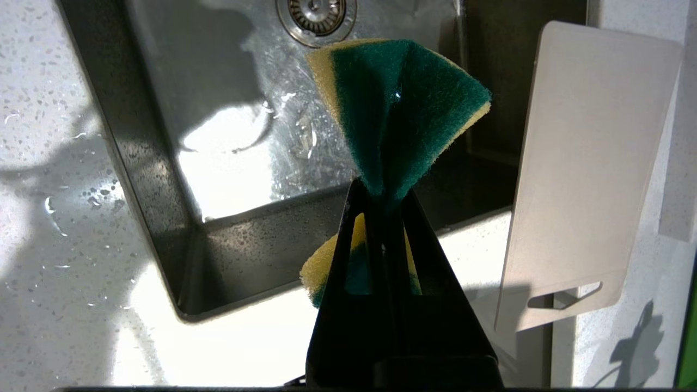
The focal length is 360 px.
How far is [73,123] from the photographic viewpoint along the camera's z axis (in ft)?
0.792

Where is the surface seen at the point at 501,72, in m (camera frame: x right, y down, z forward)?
(0.229, -0.193, 0.530)

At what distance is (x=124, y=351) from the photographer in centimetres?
28.2

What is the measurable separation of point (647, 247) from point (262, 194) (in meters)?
0.617

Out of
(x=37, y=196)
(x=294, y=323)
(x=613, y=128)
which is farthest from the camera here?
(x=613, y=128)

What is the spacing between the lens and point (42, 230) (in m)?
0.248

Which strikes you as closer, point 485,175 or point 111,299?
point 111,299

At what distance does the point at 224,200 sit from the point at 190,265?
14.0 centimetres

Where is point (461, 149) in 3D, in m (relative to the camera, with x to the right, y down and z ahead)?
(0.199, -0.090, 0.626)

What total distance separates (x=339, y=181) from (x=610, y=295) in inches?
17.55

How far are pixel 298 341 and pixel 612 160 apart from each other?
44.5 cm

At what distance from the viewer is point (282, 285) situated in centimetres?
34.3

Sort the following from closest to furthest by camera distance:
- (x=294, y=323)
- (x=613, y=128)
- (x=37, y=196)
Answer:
(x=37, y=196) → (x=294, y=323) → (x=613, y=128)

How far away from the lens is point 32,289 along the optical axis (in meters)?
0.253

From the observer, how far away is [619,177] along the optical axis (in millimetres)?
467

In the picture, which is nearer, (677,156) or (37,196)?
(37,196)

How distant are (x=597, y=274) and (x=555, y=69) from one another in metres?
0.307

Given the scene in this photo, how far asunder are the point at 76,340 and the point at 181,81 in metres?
0.314

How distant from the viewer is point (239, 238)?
458 mm

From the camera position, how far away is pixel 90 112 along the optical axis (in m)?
0.244

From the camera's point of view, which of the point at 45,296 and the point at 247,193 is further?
the point at 247,193

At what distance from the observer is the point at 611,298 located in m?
0.531

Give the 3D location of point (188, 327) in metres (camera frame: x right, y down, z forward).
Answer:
(-0.137, 0.108, 0.299)
